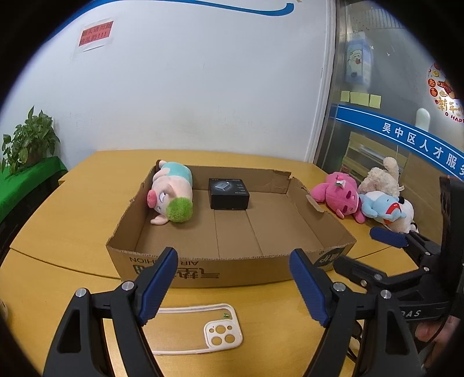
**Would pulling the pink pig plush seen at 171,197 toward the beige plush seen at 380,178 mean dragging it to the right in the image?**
yes

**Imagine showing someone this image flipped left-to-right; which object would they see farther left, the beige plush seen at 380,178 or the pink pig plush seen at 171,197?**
the beige plush

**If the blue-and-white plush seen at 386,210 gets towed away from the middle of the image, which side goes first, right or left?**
right

